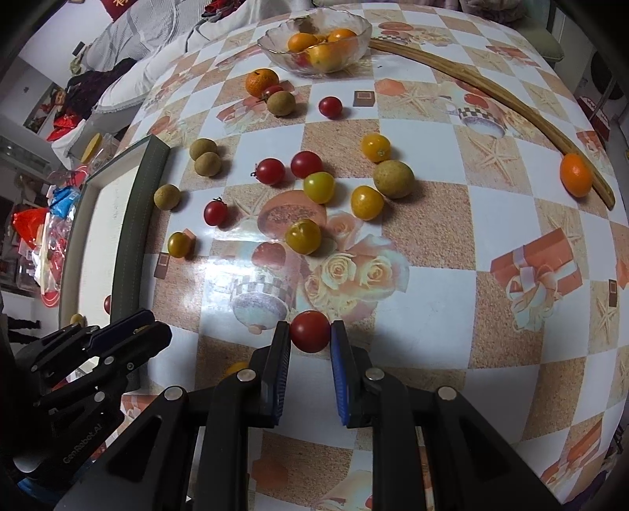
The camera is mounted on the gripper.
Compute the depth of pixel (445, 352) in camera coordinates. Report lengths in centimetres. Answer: Close to 12.5 centimetres.
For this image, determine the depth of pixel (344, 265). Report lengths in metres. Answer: 0.154 metres from the camera.
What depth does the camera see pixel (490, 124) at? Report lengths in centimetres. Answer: It's 14.1 centimetres away.
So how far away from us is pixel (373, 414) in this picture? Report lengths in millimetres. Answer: Looks like 66 millimetres.
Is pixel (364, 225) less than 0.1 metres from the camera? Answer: no
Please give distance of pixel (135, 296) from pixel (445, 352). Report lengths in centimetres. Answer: About 26.9 centimetres apart.
